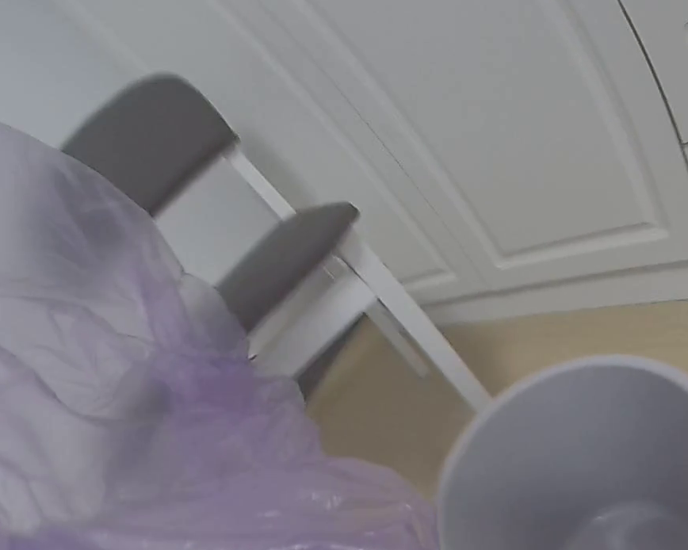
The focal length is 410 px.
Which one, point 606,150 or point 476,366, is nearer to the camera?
point 606,150

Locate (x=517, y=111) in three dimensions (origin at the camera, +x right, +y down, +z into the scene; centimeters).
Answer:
(21.9, -22.7, 52.1)

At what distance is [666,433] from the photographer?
24.8 centimetres

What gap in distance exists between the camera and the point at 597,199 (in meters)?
0.527

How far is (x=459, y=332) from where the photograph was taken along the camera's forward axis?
0.901 metres

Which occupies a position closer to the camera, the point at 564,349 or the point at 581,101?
the point at 581,101

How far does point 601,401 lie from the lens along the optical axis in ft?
0.971

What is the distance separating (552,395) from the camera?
317 millimetres

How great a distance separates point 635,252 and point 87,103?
1254 mm

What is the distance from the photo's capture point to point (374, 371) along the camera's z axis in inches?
40.70

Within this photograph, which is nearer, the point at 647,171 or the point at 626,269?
the point at 647,171

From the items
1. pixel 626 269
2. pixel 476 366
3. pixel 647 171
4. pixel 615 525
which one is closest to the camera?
pixel 615 525

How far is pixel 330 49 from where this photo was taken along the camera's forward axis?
24.16 inches

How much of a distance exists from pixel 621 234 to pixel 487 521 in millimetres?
463

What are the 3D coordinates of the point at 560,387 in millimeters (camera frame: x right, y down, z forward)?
(186, 89, 311)

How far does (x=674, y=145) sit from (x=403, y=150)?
395mm

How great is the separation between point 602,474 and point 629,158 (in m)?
0.393

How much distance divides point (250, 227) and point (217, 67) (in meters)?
0.497

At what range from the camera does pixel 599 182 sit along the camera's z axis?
0.509 m

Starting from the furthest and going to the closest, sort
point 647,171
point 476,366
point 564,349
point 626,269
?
point 476,366, point 564,349, point 626,269, point 647,171

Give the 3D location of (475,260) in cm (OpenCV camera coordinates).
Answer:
(24.2, -3.4, 75.0)

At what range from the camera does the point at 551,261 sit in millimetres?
642

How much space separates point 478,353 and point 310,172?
492mm
